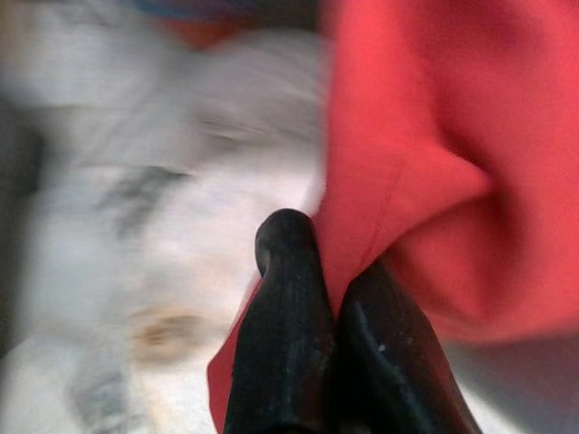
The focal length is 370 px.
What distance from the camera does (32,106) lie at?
2.605ft

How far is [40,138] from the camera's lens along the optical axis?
2.577 ft

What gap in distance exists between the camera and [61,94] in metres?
0.791

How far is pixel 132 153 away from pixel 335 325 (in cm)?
80.0

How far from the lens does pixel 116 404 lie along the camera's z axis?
71.8cm

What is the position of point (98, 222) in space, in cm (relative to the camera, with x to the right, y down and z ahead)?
(-40.4, 1.3, 76.5)

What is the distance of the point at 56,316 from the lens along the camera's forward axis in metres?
0.763

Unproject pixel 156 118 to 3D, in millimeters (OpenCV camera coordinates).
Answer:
(-251, -182, 683)

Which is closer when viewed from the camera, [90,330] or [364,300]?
[364,300]

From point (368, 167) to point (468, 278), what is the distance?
0.036m

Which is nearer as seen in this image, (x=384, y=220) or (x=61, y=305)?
(x=384, y=220)

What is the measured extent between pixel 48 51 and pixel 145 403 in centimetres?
76.6

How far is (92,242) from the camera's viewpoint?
76.4cm

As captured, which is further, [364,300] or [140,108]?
[140,108]

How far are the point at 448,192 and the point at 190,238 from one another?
0.710 metres

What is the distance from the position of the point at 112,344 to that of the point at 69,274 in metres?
0.175

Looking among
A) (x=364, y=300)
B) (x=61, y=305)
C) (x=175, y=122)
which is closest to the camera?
(x=364, y=300)

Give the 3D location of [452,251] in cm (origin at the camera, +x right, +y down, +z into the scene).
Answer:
(3.4, 0.7, 7.7)

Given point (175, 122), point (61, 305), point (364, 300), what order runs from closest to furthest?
1. point (364, 300)
2. point (175, 122)
3. point (61, 305)

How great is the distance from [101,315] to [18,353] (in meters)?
0.200

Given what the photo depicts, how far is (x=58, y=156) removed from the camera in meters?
0.781

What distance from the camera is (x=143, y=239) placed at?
752 mm

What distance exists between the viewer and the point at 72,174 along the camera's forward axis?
2.547 ft
